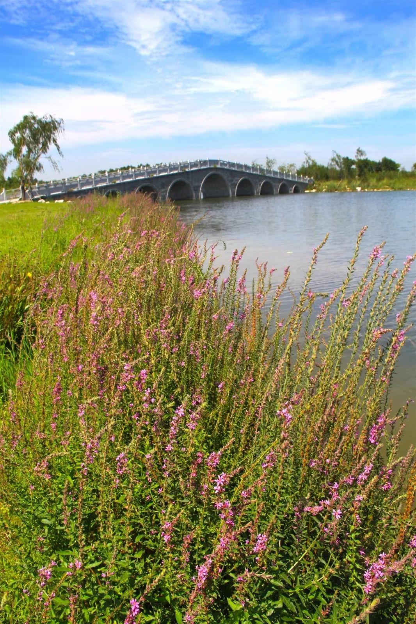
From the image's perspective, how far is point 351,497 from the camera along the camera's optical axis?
2.20 metres

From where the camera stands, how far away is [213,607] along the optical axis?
1983 millimetres

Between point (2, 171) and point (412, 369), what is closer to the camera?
point (412, 369)

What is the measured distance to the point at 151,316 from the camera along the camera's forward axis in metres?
3.53

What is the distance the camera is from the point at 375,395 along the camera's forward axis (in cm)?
259

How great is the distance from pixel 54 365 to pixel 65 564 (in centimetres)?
152

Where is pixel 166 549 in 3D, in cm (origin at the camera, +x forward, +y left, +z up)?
(187, 17, -94)

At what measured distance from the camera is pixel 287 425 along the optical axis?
194 cm

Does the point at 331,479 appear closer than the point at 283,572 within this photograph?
No

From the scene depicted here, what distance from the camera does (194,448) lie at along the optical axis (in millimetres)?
2268

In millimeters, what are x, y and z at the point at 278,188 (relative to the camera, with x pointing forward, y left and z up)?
(69375, -10309, 18076)

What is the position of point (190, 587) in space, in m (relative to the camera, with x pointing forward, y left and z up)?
(1.94, 0.07, -1.13)

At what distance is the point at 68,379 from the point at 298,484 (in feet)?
5.98

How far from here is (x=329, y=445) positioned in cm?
236

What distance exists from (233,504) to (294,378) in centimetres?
142

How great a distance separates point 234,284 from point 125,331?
1.35 meters

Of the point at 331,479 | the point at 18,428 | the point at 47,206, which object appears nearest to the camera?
the point at 331,479

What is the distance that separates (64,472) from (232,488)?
937 mm

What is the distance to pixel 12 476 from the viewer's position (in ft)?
8.06

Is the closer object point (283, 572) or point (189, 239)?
point (283, 572)

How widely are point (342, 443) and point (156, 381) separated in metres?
1.08

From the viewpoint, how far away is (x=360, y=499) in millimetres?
1942

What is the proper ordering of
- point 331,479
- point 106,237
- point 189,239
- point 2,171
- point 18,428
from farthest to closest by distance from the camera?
point 2,171 → point 106,237 → point 189,239 → point 18,428 → point 331,479
